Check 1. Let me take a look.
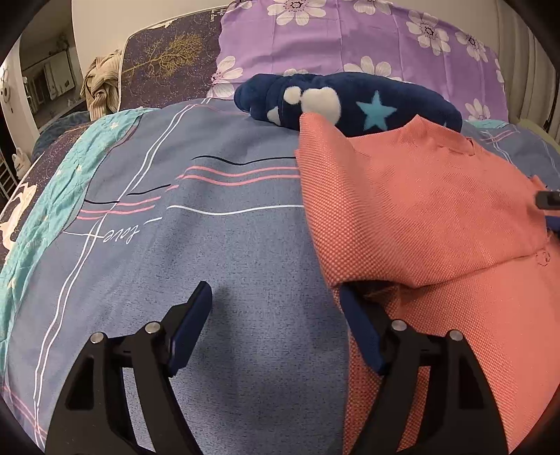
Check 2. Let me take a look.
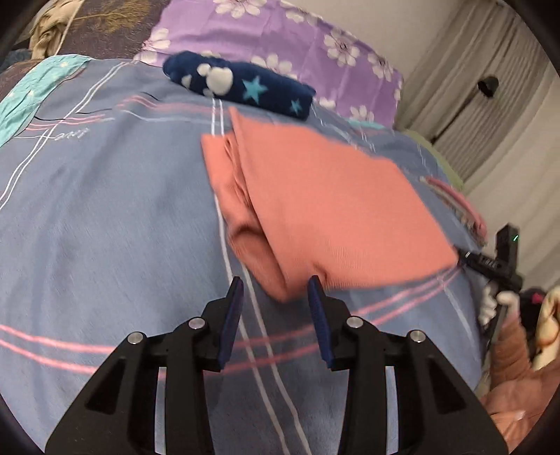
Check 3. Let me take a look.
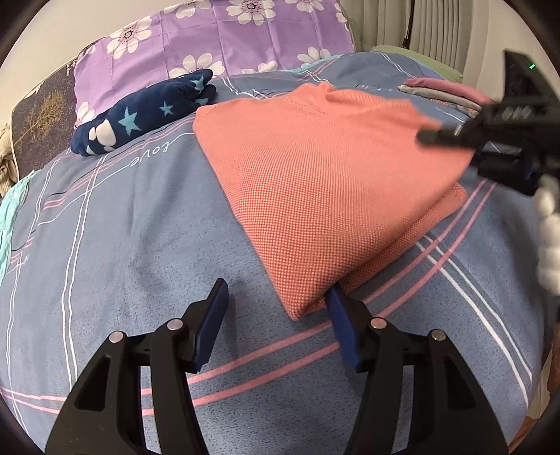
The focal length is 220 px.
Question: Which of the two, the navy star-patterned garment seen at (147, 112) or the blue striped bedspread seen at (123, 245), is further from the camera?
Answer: navy star-patterned garment

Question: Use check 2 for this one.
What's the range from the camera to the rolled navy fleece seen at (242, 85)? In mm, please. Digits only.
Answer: 365

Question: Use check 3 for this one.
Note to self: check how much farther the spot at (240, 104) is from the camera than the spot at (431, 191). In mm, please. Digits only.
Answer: 106

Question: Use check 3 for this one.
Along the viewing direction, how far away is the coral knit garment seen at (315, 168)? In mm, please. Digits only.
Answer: 136

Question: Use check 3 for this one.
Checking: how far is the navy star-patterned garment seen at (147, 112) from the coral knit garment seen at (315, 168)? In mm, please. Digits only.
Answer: 347

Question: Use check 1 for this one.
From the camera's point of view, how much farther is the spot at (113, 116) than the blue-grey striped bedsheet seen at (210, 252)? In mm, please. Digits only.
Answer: 239

